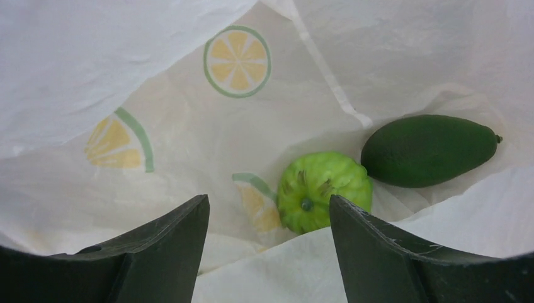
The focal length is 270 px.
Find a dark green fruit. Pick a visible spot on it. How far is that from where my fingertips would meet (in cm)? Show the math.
Where the fingertips would meet: at (268, 204), depth ~ 14.8 cm
Dark green fruit: at (428, 150), depth ~ 20.7 cm
Forward = object depth - fingertip depth = 20.7 - 14.8 = 5.9 cm
Right of the fingertips ~ 12.1 cm
Down from the fingertips ~ -3.0 cm
Total distance = sqrt(forward**2 + right**2 + down**2) = sqrt(5.9**2 + 12.1**2 + (-3.0)**2) = 13.8 cm
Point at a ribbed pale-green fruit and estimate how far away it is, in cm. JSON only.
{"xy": [324, 189], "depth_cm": 21.0}
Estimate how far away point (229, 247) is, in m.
0.26
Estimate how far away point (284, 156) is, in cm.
27.0
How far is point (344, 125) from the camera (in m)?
0.27
